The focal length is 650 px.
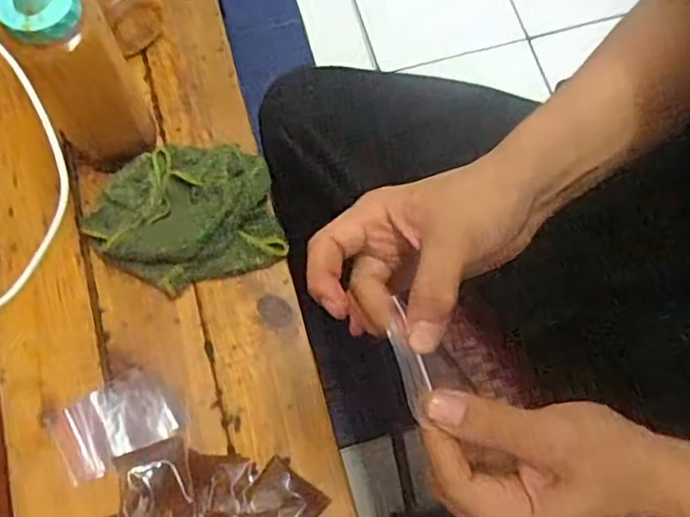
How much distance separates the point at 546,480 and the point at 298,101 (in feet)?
1.45

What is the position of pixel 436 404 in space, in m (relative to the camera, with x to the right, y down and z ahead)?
(0.044, 0.070, 0.309)

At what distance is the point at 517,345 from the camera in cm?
47.8

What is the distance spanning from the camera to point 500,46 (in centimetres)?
125.5

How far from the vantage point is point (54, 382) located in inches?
23.31

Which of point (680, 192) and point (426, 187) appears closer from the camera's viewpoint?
point (426, 187)

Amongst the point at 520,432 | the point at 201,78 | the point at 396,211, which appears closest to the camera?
the point at 520,432

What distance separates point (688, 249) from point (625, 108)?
13.7cm

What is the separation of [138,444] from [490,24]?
41.21 inches

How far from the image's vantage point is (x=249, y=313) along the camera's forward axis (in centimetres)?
63.4

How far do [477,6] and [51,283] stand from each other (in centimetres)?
102.3

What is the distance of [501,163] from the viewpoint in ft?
1.18

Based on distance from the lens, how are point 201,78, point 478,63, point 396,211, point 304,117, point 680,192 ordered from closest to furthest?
1. point 396,211
2. point 680,192
3. point 304,117
4. point 201,78
5. point 478,63

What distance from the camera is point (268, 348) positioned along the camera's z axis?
0.62m

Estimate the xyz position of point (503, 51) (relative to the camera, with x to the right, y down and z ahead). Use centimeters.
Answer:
(30.8, -40.2, 125.8)

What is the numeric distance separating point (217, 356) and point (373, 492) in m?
0.47

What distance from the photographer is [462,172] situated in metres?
0.36

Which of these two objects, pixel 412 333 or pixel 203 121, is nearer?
pixel 412 333

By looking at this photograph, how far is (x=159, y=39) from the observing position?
70.8 centimetres

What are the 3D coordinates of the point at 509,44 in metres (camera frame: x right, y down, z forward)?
(0.318, -0.414, 1.255)

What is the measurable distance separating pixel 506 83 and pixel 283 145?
77.4 cm

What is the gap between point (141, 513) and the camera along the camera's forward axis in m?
0.56

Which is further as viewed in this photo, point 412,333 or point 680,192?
point 680,192
